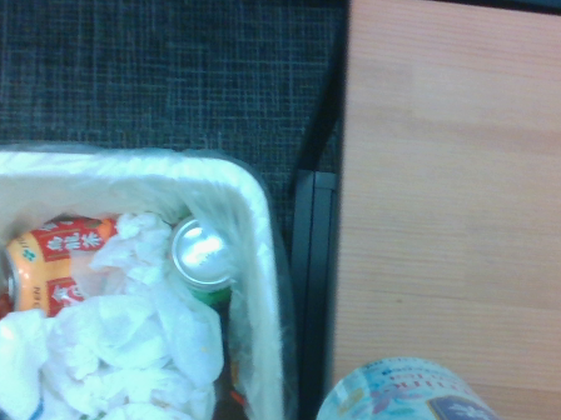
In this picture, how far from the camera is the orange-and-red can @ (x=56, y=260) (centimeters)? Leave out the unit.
55.8

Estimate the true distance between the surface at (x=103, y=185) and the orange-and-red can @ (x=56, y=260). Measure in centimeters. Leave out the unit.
8.3

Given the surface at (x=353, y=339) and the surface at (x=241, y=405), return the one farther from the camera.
surface at (x=241, y=405)

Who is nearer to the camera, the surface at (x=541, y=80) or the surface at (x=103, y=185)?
surface at (x=541, y=80)

